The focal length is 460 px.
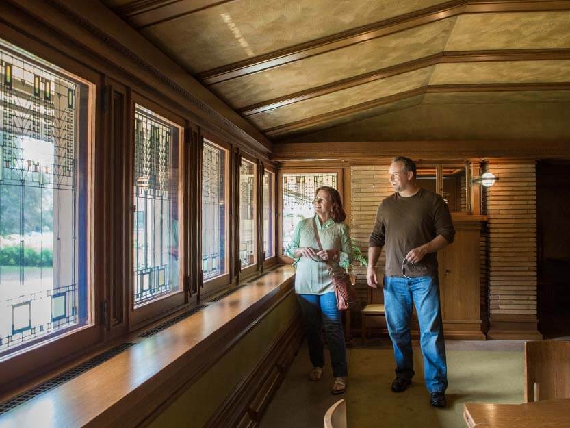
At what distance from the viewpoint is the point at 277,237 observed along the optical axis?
587 centimetres

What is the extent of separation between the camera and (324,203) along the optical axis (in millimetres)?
3667

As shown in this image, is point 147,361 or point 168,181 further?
point 168,181

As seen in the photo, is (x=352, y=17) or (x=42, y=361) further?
(x=352, y=17)

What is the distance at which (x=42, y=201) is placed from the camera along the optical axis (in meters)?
1.70

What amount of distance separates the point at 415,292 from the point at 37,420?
273 centimetres

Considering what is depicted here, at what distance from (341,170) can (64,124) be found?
435 cm

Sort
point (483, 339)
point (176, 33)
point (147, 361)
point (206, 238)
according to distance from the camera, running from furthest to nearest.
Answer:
1. point (483, 339)
2. point (206, 238)
3. point (176, 33)
4. point (147, 361)

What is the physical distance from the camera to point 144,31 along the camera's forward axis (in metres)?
2.28

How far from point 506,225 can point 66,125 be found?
5150 millimetres

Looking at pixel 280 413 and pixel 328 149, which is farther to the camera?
pixel 328 149

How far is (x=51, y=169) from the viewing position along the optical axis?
5.74ft

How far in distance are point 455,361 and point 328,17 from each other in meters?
3.51

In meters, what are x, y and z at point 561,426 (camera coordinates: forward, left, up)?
(1.53, -0.93, -0.72)

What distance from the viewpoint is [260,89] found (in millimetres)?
3680

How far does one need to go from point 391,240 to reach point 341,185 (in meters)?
2.41

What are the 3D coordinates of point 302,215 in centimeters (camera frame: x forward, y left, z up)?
(585, -22, -2)

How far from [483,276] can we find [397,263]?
2.85 m

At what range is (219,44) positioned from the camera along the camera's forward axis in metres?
2.69

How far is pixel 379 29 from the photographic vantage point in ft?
10.4

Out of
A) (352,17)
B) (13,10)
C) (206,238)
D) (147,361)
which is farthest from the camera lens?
(206,238)

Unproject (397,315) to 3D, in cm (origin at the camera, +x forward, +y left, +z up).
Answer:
(358, -88, -79)

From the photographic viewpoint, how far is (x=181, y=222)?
2.89 m
